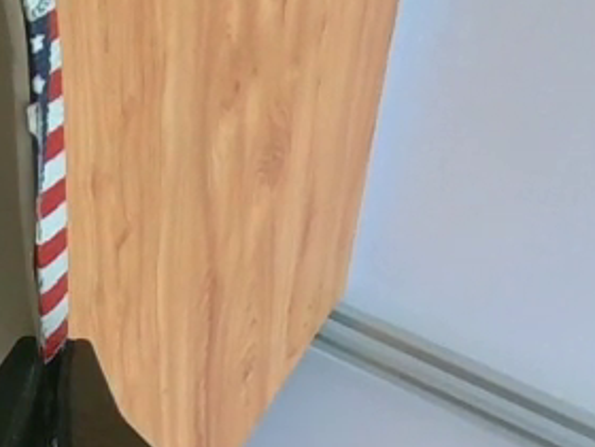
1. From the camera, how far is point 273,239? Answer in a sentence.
From where the picture was taken, point 273,239 is about 47.9 centimetres away.
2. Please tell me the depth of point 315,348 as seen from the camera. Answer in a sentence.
The camera is separated from point 315,348 by 72.3 centimetres.
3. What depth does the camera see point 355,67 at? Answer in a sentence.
Measured from the camera, point 355,67 is 49.7 centimetres away.
